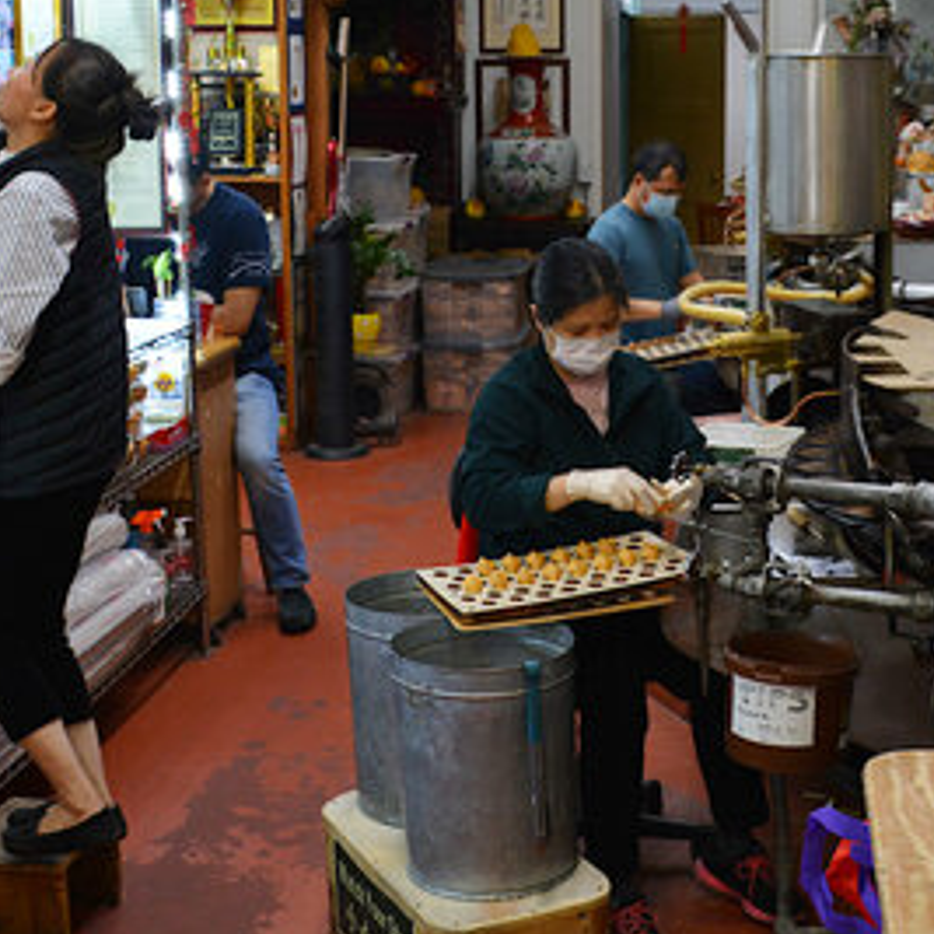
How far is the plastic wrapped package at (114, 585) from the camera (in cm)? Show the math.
Edges: (65, 611), (161, 566)
Real size: about 27.9 cm
Size in pixels = sqrt((161 - 65)^2 + (611 - 566)^2) = 106 px
Focal length: about 1750 px
Depth = focal length * real size / size in pixels = 1750 * 27.9 / 106 = 460.6 cm
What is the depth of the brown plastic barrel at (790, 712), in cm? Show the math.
Edges: (793, 629), (793, 778)
Real size: about 26.6 cm
Size in pixels = 778 - 629 = 149 px
Depth = focal length * real size / size in pixels = 1750 * 26.6 / 149 = 312.4 cm
